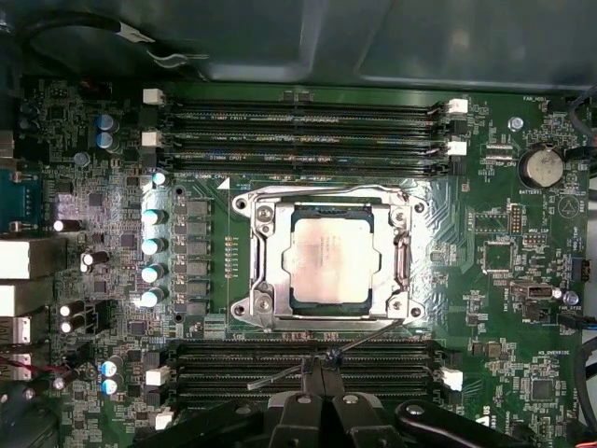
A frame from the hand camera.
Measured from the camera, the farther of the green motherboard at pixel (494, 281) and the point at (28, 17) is the green motherboard at pixel (494, 281).
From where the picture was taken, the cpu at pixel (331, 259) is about 19.0cm away.
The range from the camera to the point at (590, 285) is 21.7cm.
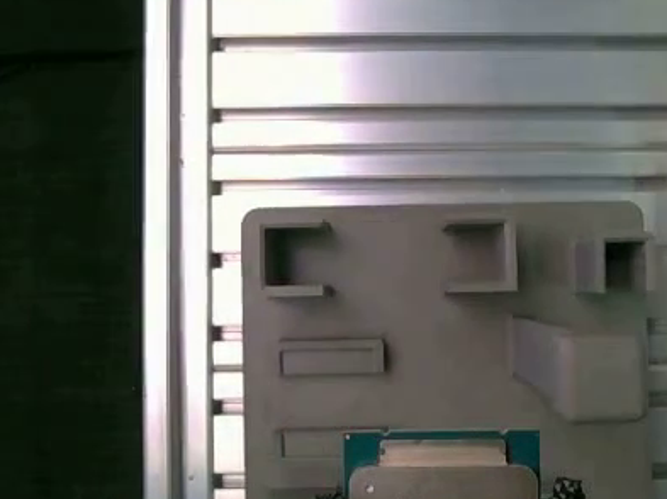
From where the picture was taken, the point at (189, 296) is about 37.6cm away.
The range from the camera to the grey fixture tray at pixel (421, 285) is 35.9cm.
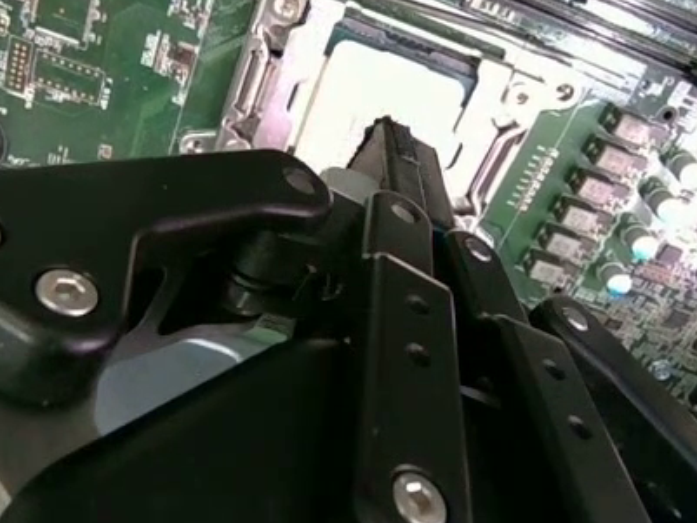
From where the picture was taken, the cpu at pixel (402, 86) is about 18.8cm away.
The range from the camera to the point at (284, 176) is 11.3cm.
